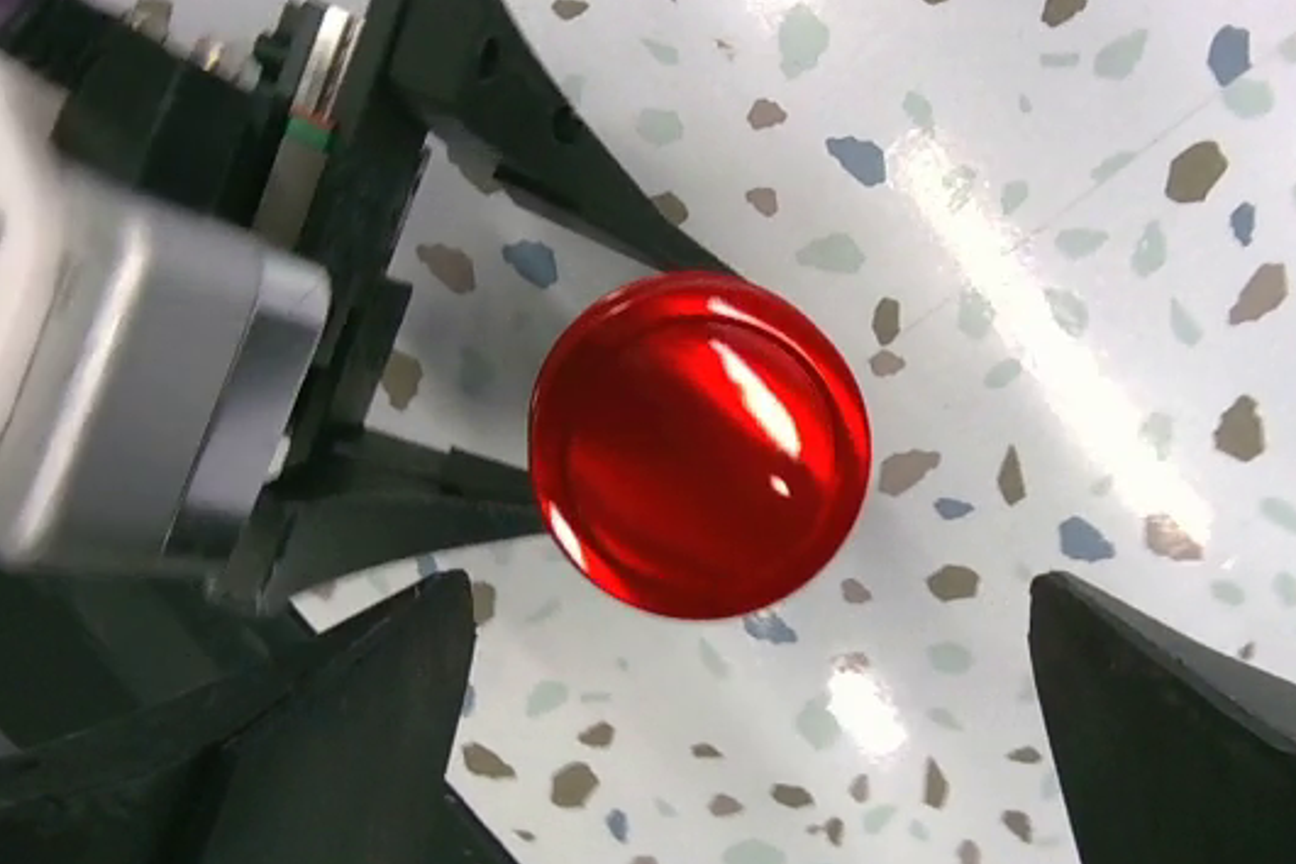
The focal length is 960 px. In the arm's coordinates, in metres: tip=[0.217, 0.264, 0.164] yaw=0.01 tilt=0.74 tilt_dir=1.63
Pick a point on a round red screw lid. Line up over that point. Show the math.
Round red screw lid: at (701, 442)
Going straight down, the gripper lands at: (756, 553)
Gap right in the image ≈ -0.010 m
Gap up in the image ≈ 0.020 m
Image right, in the arm's axes = (cos(yaw), sin(yaw)) = (cos(0.01), sin(0.01)) = (1.000, 0.010)
Image up, in the arm's axes = (-sin(yaw), cos(yaw)) = (-0.010, 1.000)
Move = gap right × image right + gap up × image up = -0.010 × (1.000, 0.010) + 0.020 × (-0.010, 1.000) = (-0.010, 0.020) m
New position = tip + move = (0.217, 0.264) + (-0.010, 0.020) = (0.207, 0.284) m
Distance to move = √((-0.010)² + 0.020²) = 0.022 m
Lined up already (within 0.02 m)? 0.022 ≥ 0.02, so no
